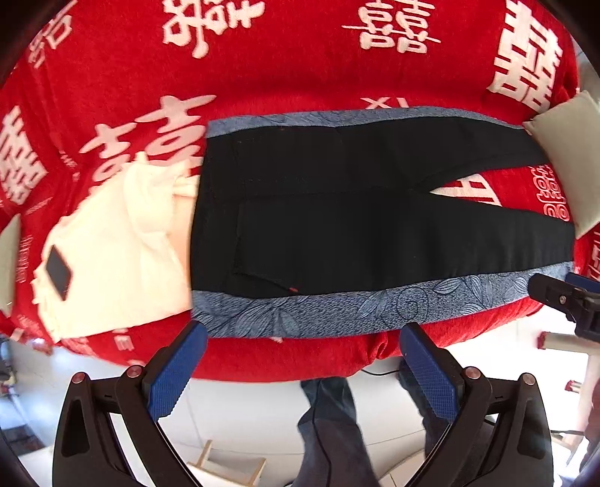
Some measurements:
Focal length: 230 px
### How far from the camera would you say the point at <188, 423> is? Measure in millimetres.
727 mm, roughly.

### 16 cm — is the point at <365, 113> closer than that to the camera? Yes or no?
no

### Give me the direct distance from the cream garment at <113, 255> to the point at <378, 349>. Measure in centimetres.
Looks like 46.6 cm.

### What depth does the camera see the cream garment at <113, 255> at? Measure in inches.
It's roughly 11.9 in from the lens.

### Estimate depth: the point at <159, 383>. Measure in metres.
0.062 m or so.

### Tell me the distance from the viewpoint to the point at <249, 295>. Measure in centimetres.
Somewhere near 27.1 cm.

